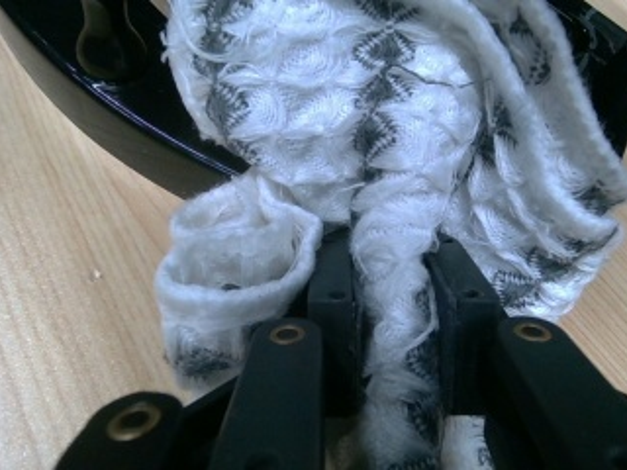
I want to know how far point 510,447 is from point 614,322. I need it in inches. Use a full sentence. The distance of point 510,447 from point 614,322 is about 4.1 inches.
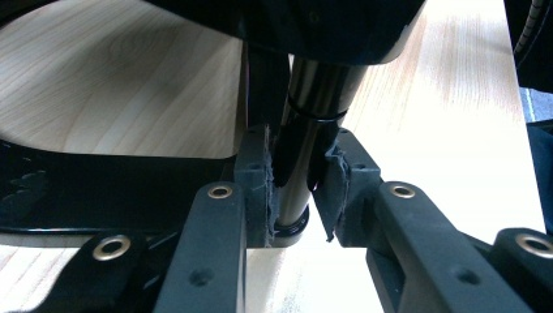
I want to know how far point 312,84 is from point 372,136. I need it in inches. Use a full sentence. The distance of point 312,84 from point 372,136 is about 4.6 inches.
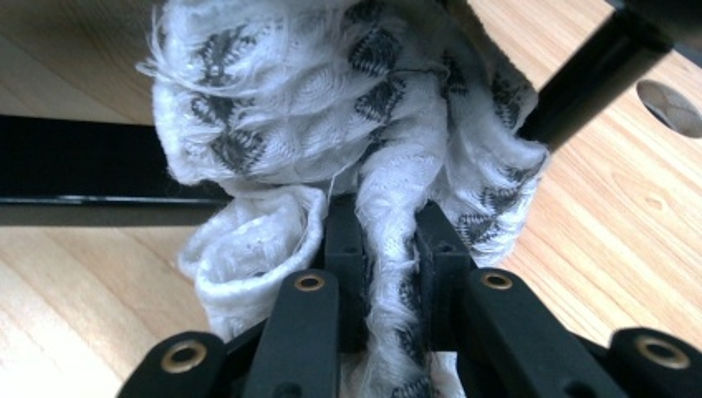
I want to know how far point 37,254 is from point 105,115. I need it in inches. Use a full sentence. The distance of point 37,254 from point 105,115 is about 1.9 inches.
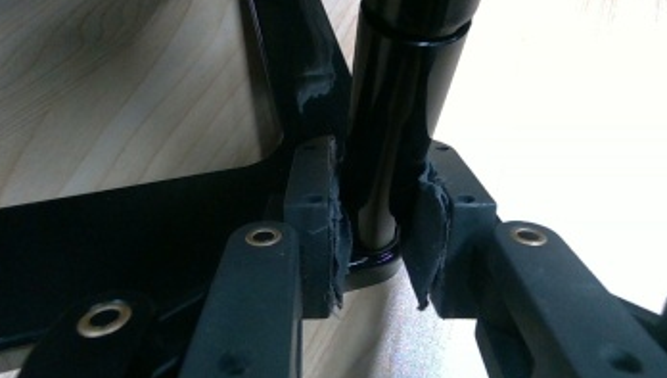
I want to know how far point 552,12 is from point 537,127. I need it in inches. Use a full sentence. The distance of point 552,12 from point 537,127 is about 3.1 inches.
